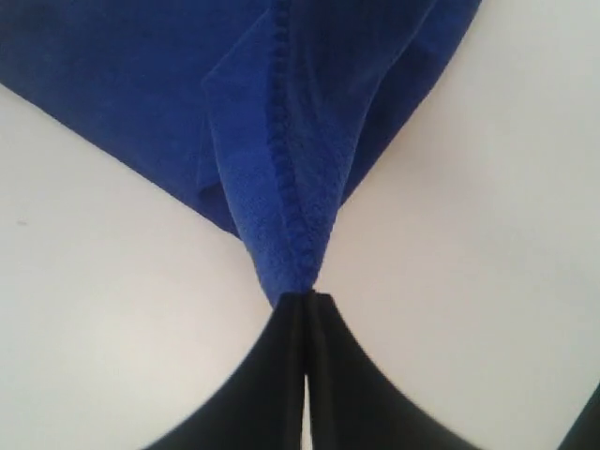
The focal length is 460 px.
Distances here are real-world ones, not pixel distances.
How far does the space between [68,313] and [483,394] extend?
0.963 feet

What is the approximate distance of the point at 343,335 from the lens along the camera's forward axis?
9.4 cm

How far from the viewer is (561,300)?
0.337m

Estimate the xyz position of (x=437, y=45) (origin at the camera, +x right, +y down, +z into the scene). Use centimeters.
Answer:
(9.5, -10.8, 31.7)

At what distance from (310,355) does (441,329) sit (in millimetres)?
265

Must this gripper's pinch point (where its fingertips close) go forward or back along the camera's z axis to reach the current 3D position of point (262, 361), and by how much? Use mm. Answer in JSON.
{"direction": "back", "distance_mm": 37}

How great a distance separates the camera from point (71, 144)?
1.043 feet

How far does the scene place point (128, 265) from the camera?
0.320 m

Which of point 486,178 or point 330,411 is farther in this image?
point 486,178

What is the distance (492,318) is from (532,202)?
0.289ft

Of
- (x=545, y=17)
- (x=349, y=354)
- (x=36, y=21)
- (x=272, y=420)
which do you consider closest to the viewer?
(x=272, y=420)

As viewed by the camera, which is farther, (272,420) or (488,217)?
(488,217)

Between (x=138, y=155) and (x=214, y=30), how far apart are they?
9.7cm

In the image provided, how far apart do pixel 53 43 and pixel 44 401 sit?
238 millimetres

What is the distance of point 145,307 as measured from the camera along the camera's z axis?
0.320 m

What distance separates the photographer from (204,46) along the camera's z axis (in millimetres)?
309

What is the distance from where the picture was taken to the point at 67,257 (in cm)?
31.7

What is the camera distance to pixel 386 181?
33.1 cm

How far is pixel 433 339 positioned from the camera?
1.080 feet

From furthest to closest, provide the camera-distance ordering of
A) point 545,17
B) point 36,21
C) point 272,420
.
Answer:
point 545,17, point 36,21, point 272,420

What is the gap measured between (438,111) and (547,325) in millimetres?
173

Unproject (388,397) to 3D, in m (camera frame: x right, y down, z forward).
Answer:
(0.014, 0.030, 0.072)

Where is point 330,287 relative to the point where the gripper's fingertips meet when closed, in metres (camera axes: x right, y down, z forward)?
(0.021, 0.027, 0.207)

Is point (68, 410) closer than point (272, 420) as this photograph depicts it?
No

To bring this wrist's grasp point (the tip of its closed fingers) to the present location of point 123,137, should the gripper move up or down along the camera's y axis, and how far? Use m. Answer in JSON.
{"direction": "up", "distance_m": 0.076}

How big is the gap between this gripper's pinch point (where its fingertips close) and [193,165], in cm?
20.7

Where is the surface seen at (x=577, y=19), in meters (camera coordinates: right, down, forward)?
(0.206, -0.137, 0.344)
